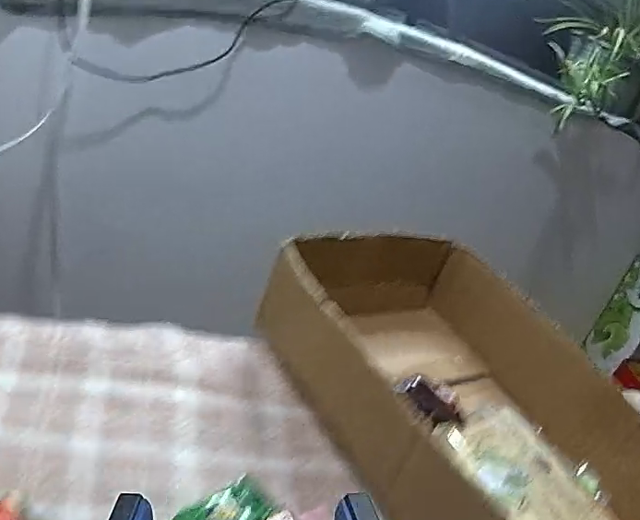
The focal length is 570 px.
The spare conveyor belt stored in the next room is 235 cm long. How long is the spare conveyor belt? The spare conveyor belt is 235 cm long.
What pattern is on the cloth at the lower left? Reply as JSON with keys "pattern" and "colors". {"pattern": "plaid", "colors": ["pale pink", "white"]}
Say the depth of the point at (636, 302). About 951 millimetres from the camera.
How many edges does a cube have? A cube has 12 edges.
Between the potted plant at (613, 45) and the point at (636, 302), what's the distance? Best guess: 482 millimetres.
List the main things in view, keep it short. Cardboard box, cloth, wall, cables, green plant, shiny green packet, gripper tips.
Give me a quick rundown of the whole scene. An open cardboard box with a few wrapped items inside sits beside a pink and white checked cloth, in front of a grey wall. Cables hang along the wall and a leafy plant is at the upper right. The gripper's two tips show at the bottom edge, with a shiny green packet between them.
